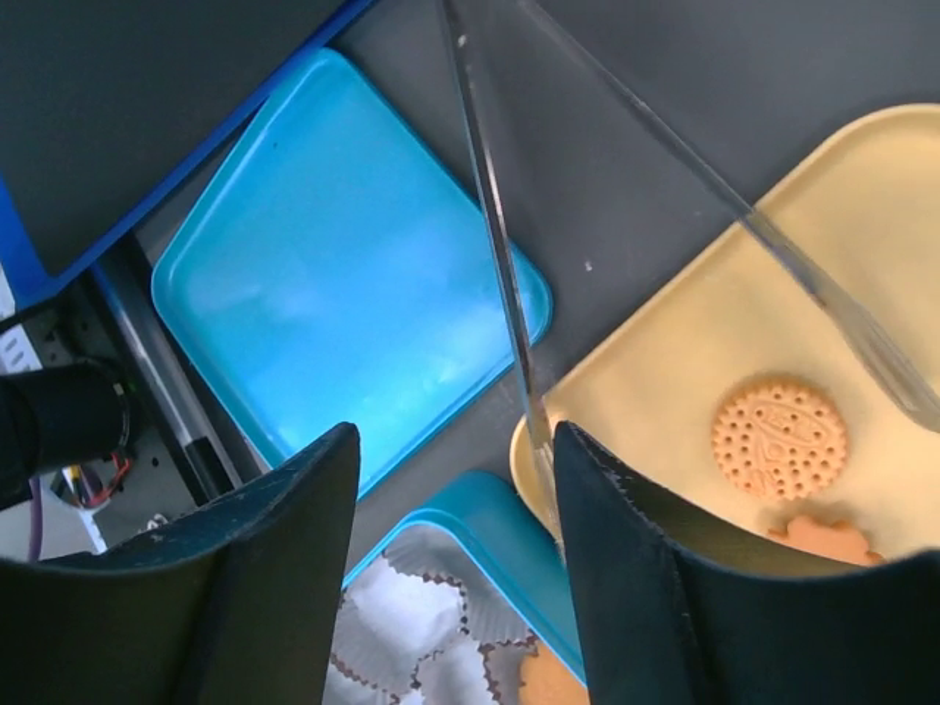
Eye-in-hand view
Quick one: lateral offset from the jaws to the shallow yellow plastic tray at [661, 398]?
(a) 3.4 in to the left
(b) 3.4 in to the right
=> b
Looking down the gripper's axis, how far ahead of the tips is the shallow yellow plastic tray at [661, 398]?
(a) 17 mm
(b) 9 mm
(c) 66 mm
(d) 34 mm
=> c
